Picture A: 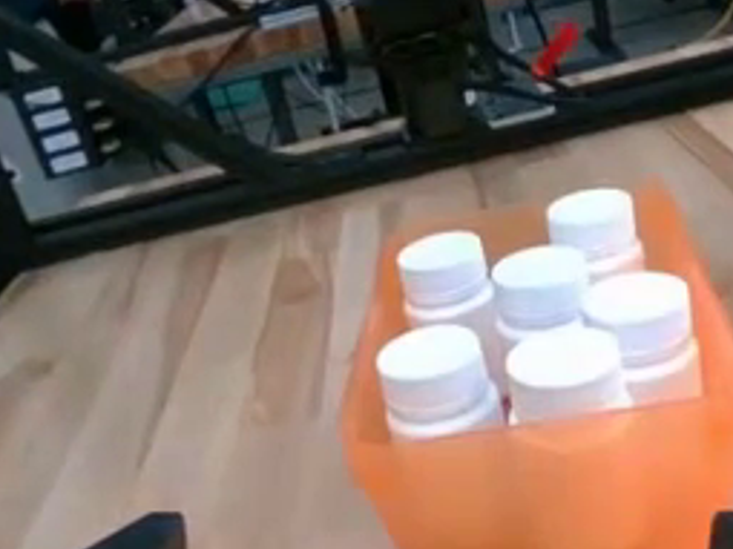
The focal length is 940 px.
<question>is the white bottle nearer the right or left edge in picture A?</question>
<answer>right</answer>
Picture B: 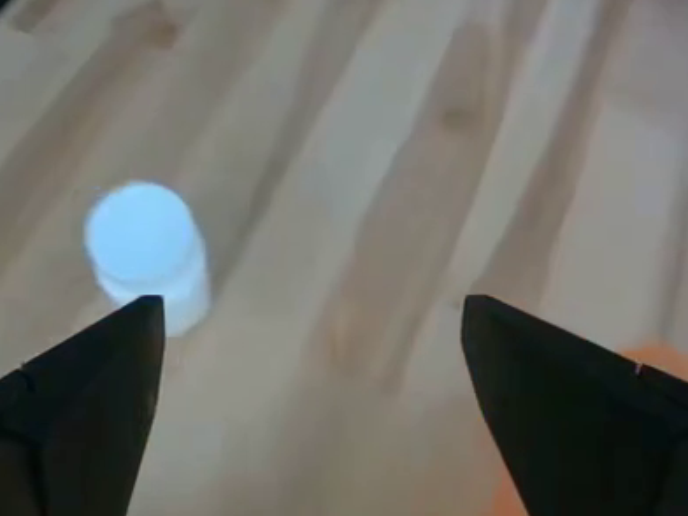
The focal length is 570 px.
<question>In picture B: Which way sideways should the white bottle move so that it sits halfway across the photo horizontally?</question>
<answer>right</answer>
